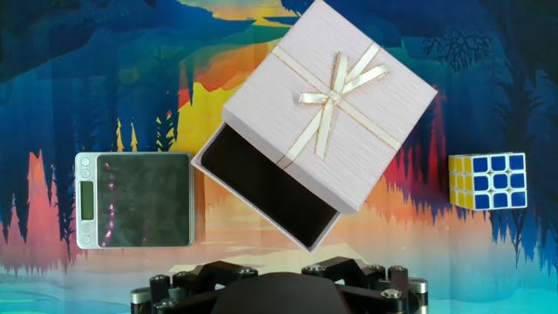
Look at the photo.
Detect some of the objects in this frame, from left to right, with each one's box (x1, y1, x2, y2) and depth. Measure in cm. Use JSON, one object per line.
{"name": "silver digital scale", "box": [75, 152, 194, 249], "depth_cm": 42.9}
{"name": "white gift box", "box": [193, 1, 437, 251], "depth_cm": 35.0}
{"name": "rubik's cube", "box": [448, 153, 527, 210], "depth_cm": 39.4}

